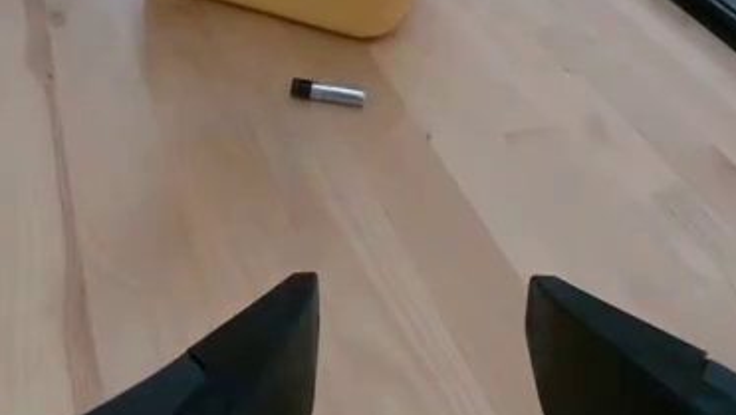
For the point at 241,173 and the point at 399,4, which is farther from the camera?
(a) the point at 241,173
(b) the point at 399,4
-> b
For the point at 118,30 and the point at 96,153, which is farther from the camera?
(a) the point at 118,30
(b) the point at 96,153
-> a
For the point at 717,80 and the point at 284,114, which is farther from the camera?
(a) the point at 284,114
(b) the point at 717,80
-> b
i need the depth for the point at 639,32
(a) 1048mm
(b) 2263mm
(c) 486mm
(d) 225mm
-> c
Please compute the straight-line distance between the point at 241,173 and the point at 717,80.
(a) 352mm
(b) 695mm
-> a
